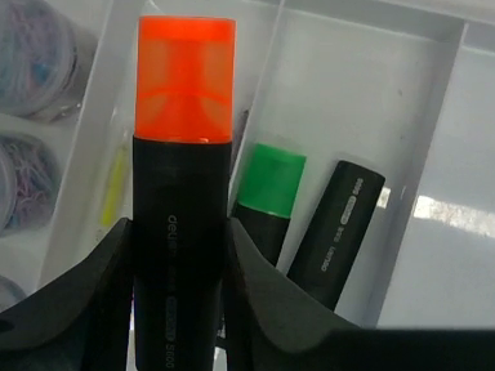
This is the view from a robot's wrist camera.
Q1. Any idea how wide the orange cap near (186, 52) is?
A1. 0.024 meters.

Q2. Width across the green cap near (271, 178), please.
A2. 0.026 meters.

Q3. How far is the green cap near (271, 178) away from the orange cap near (186, 52)?
A3. 0.133 meters.

